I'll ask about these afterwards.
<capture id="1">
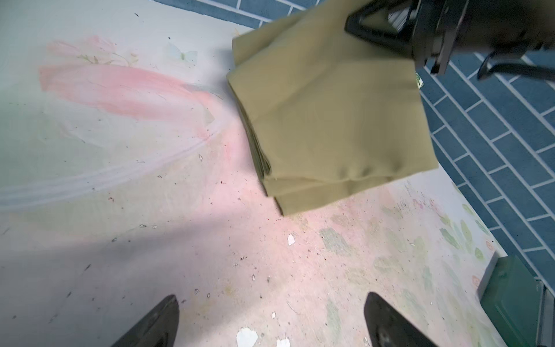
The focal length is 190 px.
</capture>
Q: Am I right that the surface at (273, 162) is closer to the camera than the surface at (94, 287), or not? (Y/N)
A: N
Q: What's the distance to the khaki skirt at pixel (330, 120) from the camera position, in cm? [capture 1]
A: 21.4
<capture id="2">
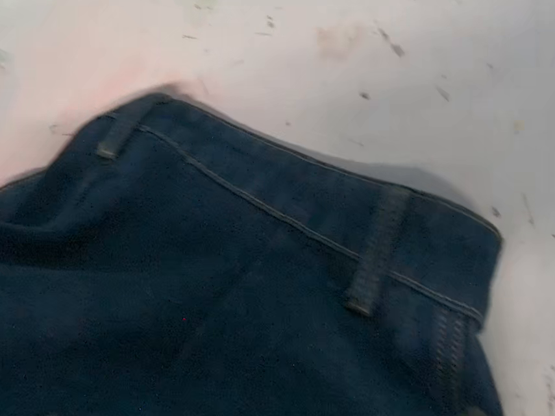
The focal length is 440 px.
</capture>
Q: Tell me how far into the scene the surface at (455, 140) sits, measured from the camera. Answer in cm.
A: 24.3
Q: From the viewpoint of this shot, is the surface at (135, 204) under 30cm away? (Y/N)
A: Y
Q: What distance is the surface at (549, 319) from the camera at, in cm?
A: 21.9
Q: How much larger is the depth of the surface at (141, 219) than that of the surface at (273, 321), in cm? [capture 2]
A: 3.0
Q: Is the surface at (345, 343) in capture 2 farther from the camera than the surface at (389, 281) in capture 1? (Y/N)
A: N
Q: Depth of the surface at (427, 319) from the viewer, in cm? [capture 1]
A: 25.8
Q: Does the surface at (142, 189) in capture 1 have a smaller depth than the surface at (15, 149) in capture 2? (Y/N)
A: Y
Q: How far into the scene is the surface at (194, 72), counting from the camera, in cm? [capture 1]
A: 26.8
